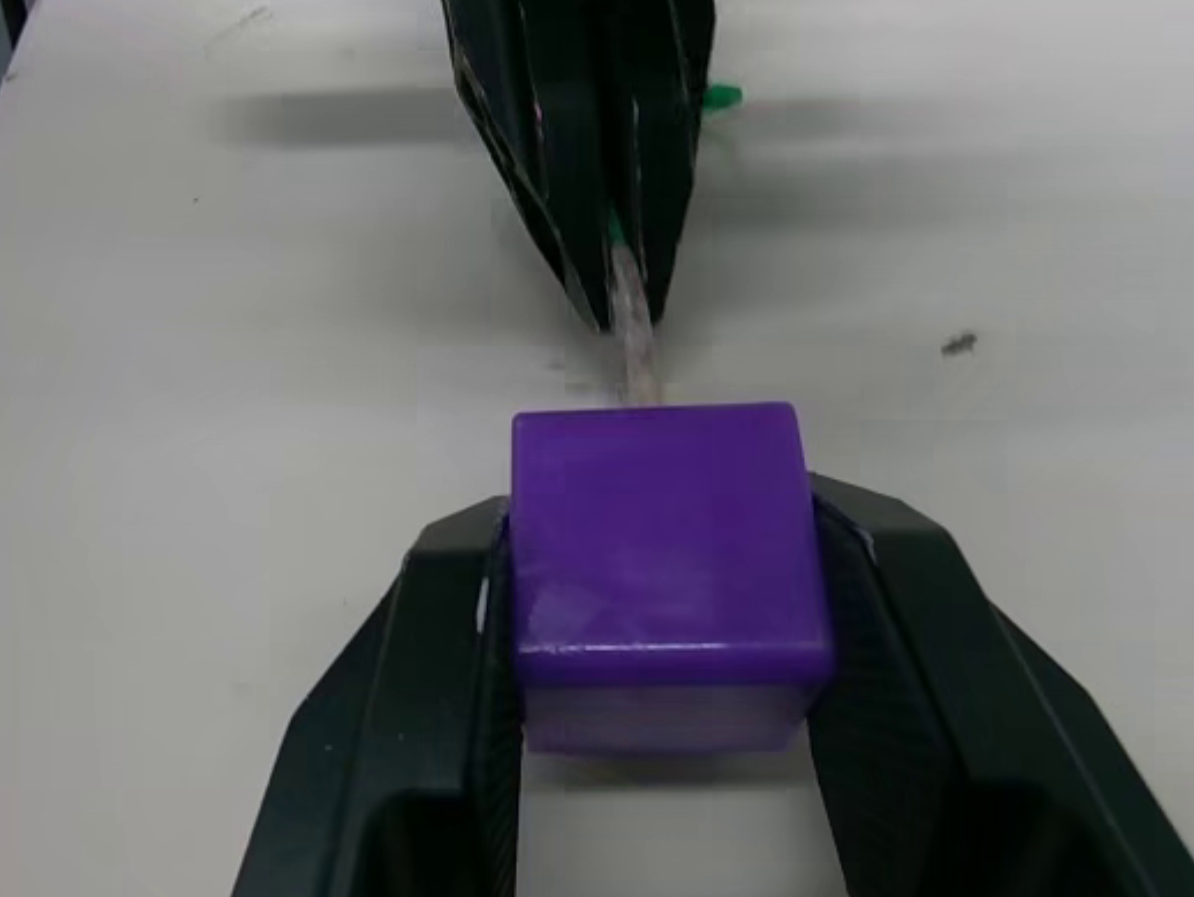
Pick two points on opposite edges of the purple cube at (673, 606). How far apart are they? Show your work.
Physical size: about 3.5 cm
Edge pixels: (664, 406), (680, 752)
Size in the image = sqrt((680 - 664)^2 + (752 - 406)^2) = 346 px
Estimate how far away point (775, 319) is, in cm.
12.7
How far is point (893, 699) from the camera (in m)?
0.066
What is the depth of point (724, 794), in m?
0.092
